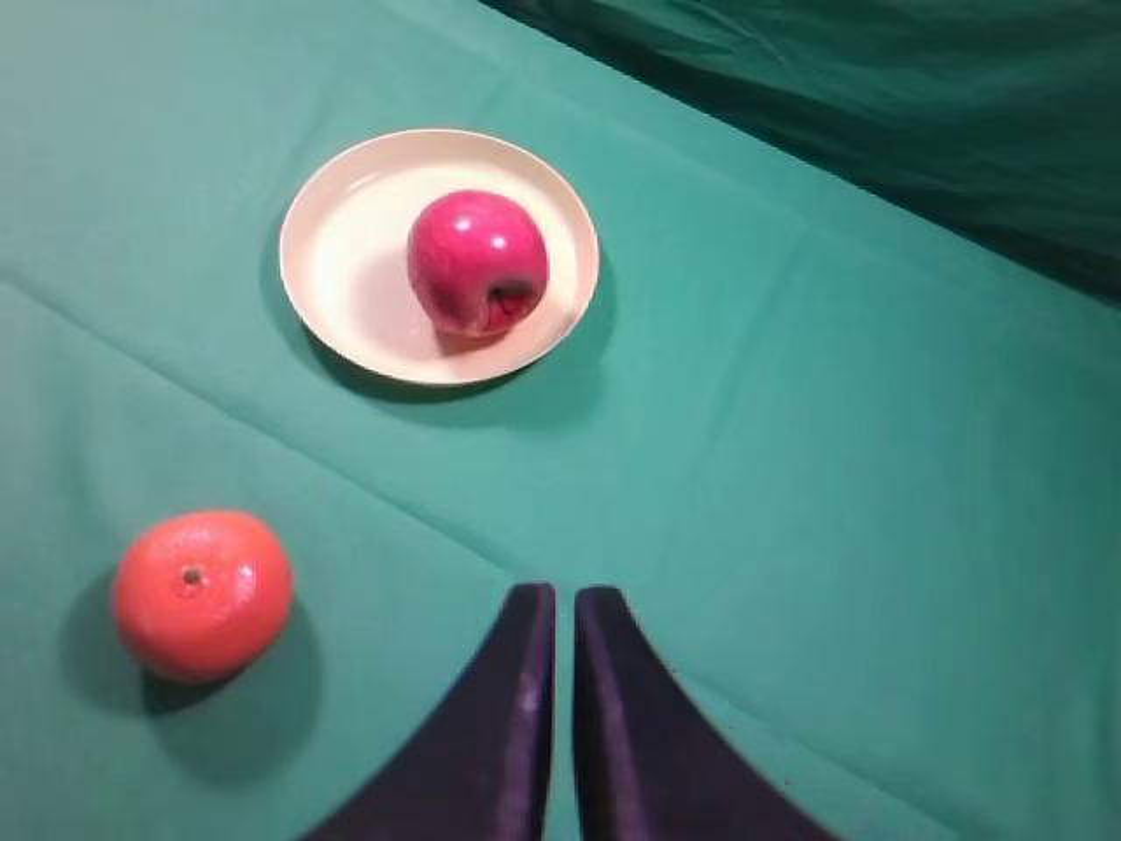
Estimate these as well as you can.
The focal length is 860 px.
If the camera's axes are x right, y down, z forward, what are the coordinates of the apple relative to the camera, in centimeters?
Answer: (-4.1, -7.2, 43.3)
